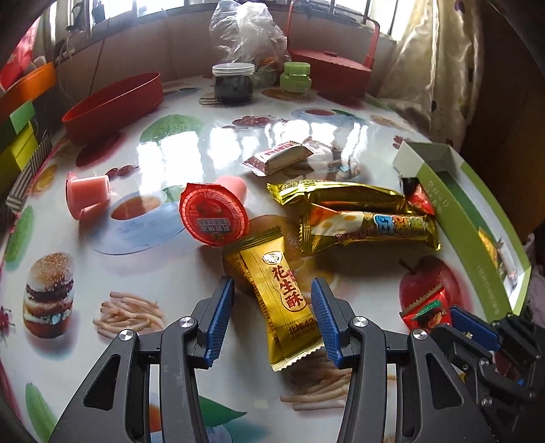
Q: What is the distance between the yellow peanut-candy packet seen at [277, 296] and the red-lidded jelly cup seen at [213, 212], measured point to point? (Unit: inches) Digits only.
A: 2.4
Q: Out of the red oval bowl seen at [112, 105] and the red handled basket seen at [330, 71], which is closer in?
A: red oval bowl
Q: In the actual world, the red handled basket seen at [330, 71] is how far from the red oval bowl seen at [112, 105]? (Unit: inches) Digits only.
A: 16.0
Q: What's the z-distance of the red-lidded jelly cup seen at [213, 212] from the camera? (Unit: inches) Digits only.
A: 4.8
